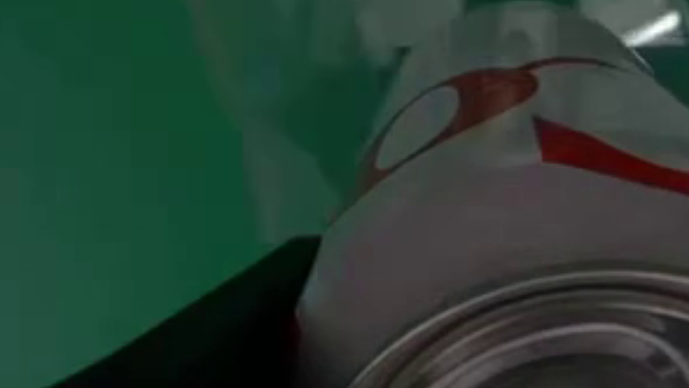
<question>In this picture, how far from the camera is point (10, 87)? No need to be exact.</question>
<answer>Approx. 24 cm.</answer>
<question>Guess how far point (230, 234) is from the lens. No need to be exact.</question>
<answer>Approx. 24 cm.</answer>
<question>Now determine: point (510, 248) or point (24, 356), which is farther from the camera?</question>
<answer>Point (24, 356).</answer>
